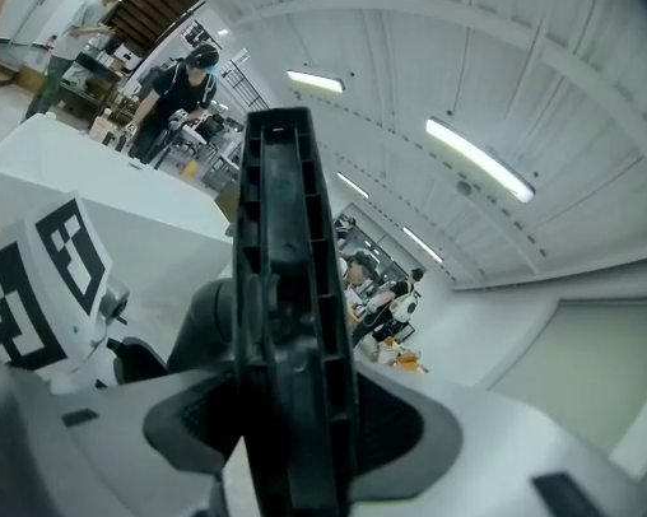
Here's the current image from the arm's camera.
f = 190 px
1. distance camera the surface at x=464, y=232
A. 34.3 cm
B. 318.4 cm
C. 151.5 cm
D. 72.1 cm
B. 318.4 cm
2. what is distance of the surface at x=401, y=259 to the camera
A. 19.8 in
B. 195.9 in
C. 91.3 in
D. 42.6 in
B. 195.9 in
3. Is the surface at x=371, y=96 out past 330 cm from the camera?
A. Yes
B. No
B. No
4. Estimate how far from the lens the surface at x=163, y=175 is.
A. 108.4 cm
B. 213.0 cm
A. 108.4 cm
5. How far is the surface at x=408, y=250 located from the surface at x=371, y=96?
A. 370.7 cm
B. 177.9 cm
A. 370.7 cm
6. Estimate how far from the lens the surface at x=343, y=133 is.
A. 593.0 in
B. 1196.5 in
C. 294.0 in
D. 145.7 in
D. 145.7 in
